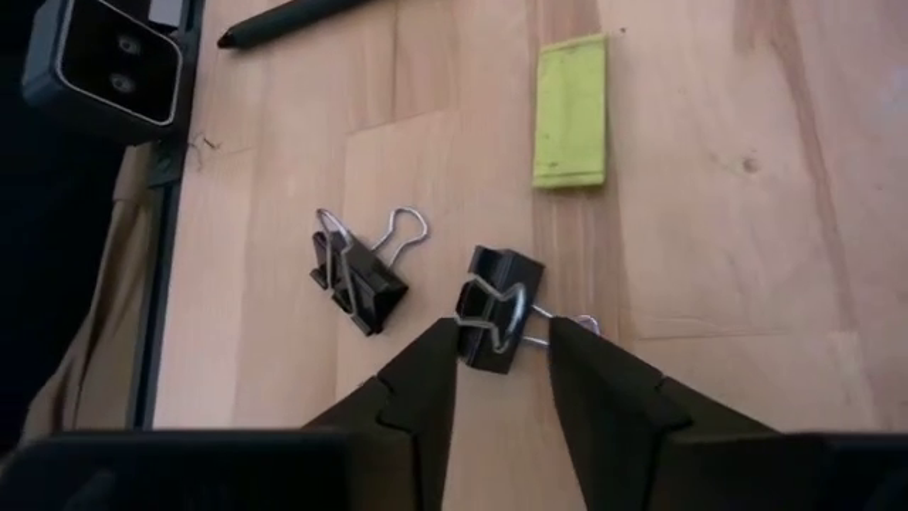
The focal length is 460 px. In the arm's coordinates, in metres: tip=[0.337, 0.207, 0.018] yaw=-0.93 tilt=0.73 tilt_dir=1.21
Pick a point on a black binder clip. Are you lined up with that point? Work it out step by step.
Black binder clip: at (495, 307)
Going straight down, the gripper lands at: (526, 341)
Offset right in the image ≈ -0.007 m
Offset up in the image ≈ 0.009 m
Image right, in the arm's axes = (cos(yaw), sin(yaw)) = (cos(-0.93), sin(-0.93)) = (0.598, -0.802)
Image up, in the arm's axes = (-sin(yaw), cos(yaw)) = (0.802, 0.598)
Move = offset right × image right + offset up × image up = -0.007 × (0.598, -0.802) + 0.009 × (0.802, 0.598) = (0.003, 0.011) m
Target = tip + move = (0.337, 0.207) + (0.003, 0.011) = (0.340, 0.218) m
Distance to move = √(0.003² + 0.011²) = 0.011 m
Lined up (within 0.02 m)? 0.011 < 0.02, so yes
